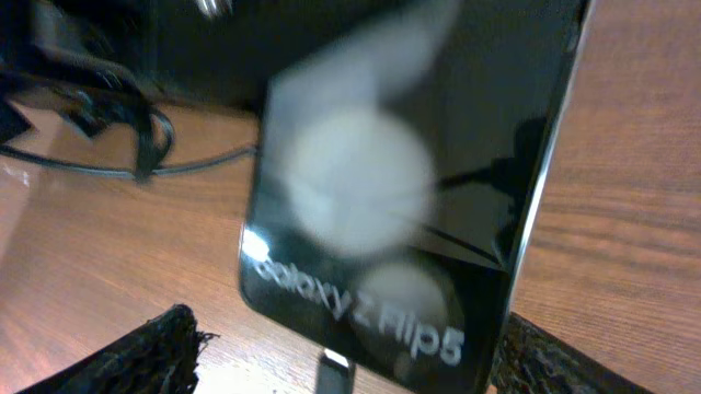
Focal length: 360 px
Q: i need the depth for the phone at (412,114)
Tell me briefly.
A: The phone at (412,114) is at a depth of 2.9 inches.
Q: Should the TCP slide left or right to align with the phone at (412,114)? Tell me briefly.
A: To reach the phone at (412,114), the hand has to go right.
